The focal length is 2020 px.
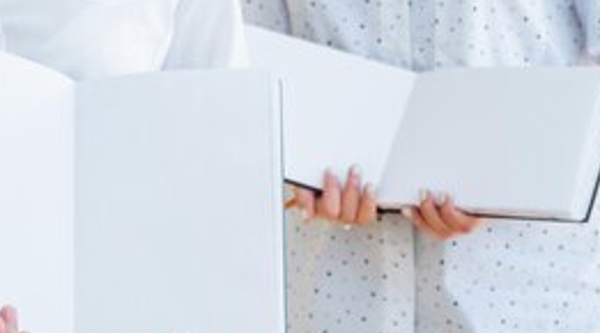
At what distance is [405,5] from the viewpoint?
2855 millimetres

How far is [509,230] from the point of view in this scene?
284cm

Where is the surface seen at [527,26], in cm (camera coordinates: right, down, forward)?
(32, -20, 284)

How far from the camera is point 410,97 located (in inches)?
110

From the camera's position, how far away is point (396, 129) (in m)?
2.78

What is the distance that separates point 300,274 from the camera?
2.98 m

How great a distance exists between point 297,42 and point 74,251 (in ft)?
2.82

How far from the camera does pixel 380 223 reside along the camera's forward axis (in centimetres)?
288

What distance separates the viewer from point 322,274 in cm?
294

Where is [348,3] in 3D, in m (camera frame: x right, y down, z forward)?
(0.07, -0.23, 2.90)

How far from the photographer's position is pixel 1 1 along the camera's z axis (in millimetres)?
2084

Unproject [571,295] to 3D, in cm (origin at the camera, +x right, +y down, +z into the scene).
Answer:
(38, 18, 283)

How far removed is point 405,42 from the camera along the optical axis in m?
2.86
